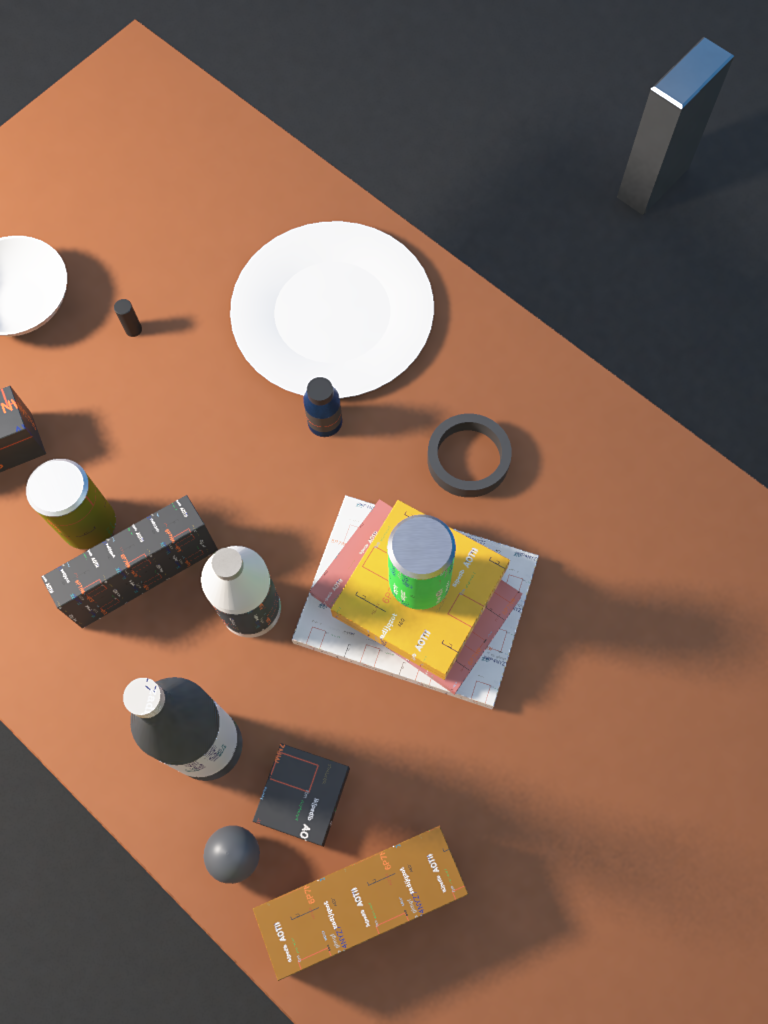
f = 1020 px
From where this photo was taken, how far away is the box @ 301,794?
Its depth is about 1.06 m.
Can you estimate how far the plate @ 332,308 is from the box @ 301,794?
My estimate is 0.60 m.
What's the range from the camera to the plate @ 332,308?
About 1.29 m from the camera.
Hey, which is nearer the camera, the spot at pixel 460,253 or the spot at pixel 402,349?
The spot at pixel 402,349, by the look of it.
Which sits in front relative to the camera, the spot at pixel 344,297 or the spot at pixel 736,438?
The closer one is the spot at pixel 344,297.
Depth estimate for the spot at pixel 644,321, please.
Around 2.05 m.
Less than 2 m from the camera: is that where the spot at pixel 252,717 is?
Yes
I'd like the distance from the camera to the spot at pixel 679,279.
I'd say 2.08 m.
